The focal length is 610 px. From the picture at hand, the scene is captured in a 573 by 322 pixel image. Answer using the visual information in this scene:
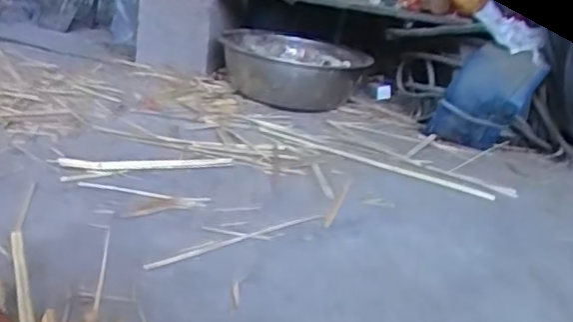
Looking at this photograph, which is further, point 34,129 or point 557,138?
point 557,138

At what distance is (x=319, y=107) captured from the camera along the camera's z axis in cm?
149.3

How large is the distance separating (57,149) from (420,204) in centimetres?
62.4

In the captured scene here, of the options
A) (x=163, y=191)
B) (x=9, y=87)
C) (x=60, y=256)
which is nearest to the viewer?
(x=60, y=256)

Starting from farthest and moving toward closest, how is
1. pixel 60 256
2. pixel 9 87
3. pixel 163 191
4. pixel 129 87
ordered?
pixel 129 87 > pixel 9 87 > pixel 163 191 > pixel 60 256

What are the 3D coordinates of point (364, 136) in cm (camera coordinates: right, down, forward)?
(15.8, -4.9, 123.5)

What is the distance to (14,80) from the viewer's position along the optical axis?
125.7cm

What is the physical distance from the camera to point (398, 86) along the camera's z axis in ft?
4.943

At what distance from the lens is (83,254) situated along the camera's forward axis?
78.6 centimetres

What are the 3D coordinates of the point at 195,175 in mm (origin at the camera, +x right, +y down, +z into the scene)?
(-153, 24, 1029)

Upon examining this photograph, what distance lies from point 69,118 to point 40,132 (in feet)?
0.255

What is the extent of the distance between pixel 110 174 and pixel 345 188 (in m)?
0.398

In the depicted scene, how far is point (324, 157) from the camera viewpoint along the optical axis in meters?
1.150

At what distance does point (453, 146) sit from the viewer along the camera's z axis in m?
1.251

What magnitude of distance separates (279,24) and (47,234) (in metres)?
0.828

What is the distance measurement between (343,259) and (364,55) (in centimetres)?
69.8

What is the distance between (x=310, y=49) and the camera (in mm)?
1528

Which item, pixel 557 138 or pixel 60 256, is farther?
pixel 557 138

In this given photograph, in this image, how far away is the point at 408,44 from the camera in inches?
52.37

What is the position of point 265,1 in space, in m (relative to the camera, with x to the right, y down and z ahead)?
(-0.049, -0.361, 1.391)

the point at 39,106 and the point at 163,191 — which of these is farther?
the point at 39,106

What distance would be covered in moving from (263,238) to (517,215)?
16.60 inches

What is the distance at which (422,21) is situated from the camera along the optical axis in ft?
4.046
